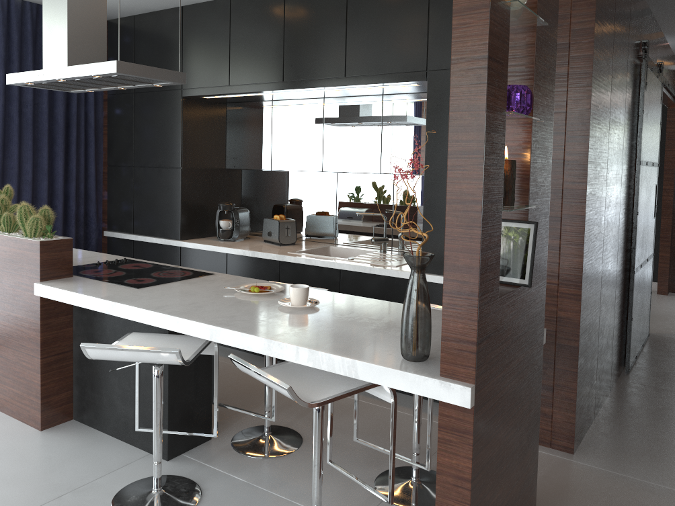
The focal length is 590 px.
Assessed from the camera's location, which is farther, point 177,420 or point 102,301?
point 177,420

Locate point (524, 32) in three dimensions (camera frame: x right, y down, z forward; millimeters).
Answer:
(637, -748, 1961)

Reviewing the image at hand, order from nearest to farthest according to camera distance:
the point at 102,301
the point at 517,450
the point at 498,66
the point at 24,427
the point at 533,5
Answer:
1. the point at 498,66
2. the point at 533,5
3. the point at 517,450
4. the point at 102,301
5. the point at 24,427

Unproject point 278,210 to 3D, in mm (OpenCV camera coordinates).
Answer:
(-487, -352, 4901)

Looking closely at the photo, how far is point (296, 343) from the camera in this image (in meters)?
2.08

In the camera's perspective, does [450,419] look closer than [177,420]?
Yes

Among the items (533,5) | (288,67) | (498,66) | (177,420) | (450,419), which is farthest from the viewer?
(288,67)

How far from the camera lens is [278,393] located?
364cm

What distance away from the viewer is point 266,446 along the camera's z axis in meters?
2.94

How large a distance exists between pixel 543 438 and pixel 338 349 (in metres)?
1.57

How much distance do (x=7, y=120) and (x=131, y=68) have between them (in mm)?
2073

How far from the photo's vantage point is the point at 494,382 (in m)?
1.87

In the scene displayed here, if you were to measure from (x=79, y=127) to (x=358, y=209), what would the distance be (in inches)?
95.8

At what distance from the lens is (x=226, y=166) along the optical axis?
4.91 metres

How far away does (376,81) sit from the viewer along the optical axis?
350cm

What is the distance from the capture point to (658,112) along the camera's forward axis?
15.1 feet

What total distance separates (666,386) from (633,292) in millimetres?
616

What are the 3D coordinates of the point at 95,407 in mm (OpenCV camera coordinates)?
(-1233, 781, 3102)

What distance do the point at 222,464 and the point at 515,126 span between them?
6.43 feet

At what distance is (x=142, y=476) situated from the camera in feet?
8.79

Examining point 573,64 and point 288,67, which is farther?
point 288,67

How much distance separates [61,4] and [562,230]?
2.94 meters

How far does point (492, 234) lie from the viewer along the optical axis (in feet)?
5.72
